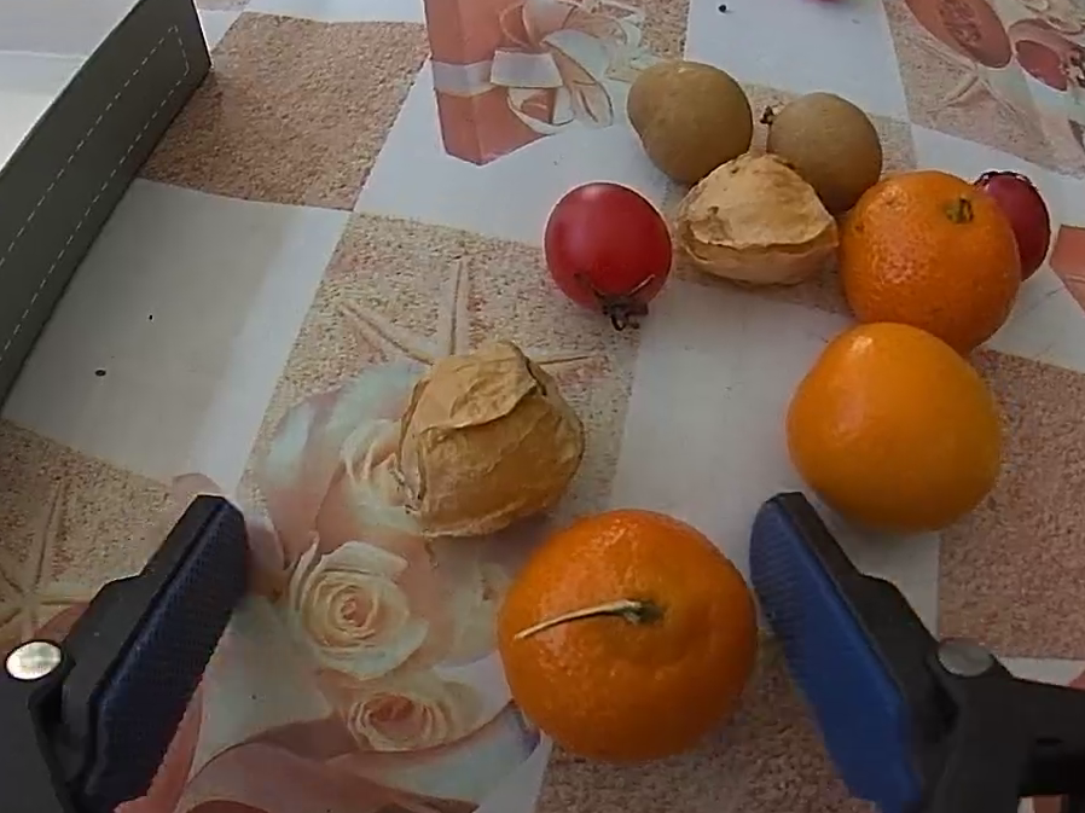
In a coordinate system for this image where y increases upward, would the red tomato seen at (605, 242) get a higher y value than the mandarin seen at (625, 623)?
yes
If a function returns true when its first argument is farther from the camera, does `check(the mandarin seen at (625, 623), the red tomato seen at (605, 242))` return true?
no
